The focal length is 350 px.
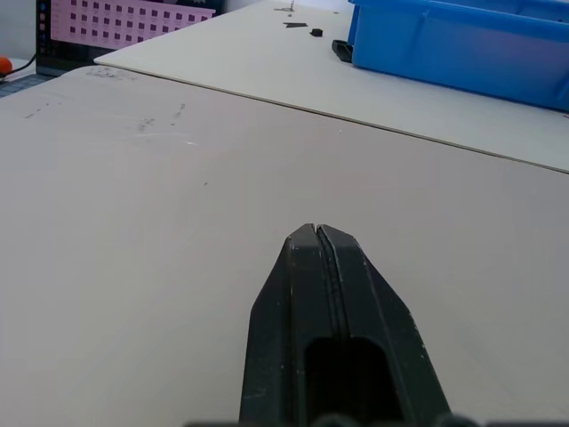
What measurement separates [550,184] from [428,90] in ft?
0.549

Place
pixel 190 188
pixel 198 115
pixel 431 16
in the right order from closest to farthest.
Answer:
pixel 190 188, pixel 198 115, pixel 431 16

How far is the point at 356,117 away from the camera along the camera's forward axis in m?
0.262

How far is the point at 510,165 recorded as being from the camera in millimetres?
237

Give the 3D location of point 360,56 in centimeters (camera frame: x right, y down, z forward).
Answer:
(7.9, -16.4, 36.1)

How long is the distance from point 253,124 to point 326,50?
249mm

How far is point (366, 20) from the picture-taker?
1.098ft

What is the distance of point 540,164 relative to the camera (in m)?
0.245

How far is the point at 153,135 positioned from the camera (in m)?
0.205

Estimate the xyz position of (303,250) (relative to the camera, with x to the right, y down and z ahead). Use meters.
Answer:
(0.004, 0.007, 0.074)

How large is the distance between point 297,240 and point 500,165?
213mm

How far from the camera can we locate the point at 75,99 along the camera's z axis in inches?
8.96

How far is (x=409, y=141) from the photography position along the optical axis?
0.243 m

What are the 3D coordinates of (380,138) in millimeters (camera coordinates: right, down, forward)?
(66, -53, 241)

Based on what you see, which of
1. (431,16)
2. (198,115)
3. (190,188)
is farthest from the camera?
(431,16)

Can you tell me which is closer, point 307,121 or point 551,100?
point 307,121

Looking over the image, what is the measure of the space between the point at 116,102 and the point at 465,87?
1.077ft

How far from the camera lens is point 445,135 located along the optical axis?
0.259 metres

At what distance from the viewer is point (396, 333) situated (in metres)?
0.061

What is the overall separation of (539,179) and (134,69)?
310mm

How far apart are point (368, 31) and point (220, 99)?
182 millimetres

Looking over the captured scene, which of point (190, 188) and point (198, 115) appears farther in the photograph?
point (198, 115)
